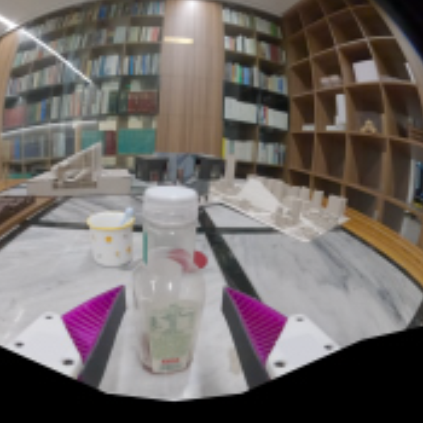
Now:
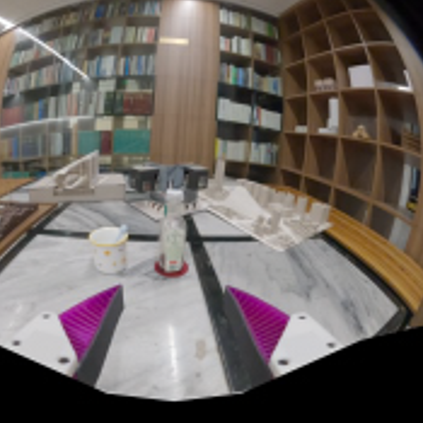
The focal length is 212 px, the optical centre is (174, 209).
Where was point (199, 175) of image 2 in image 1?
[212, 163]
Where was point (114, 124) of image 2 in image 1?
[119, 124]
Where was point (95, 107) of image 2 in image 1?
[99, 107]
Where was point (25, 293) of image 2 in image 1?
[7, 287]
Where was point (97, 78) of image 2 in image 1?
[101, 78]
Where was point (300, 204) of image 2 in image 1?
[317, 197]
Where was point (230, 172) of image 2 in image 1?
[238, 173]
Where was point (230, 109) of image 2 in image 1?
[237, 109]
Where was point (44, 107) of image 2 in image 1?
[47, 107]
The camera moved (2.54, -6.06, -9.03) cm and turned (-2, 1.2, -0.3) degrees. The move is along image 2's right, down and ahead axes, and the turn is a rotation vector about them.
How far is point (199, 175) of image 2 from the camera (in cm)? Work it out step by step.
Match in image 1: (212, 163)
Lens distortion: small
With the camera's turn undone = (212, 163) rotated by (2, -1.2, 0.3) degrees = (208, 156)
Disparity in y = 156 - 175 = -19 px
Pixels from centre = 156 - 209 = -53 px
Depth = (focal length · move down - pixels from centre · move ahead) / disparity = (212 · (-6.06) - (-53) · (-9.03)) / (-19) = (-1284.72 - 478.59) / (-19) = -1763.31 / (-19) = 92.8 cm
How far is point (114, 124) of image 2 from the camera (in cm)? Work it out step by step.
Match in image 1: (119, 124)
Lens distortion: too large to triangulate
Estimated depth ≈ 232.0 cm
